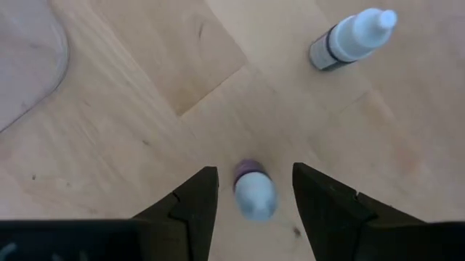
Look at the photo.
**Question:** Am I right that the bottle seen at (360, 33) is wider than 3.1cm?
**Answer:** No

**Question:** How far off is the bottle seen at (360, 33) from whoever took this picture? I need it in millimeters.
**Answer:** The bottle seen at (360, 33) sits about 83mm away.

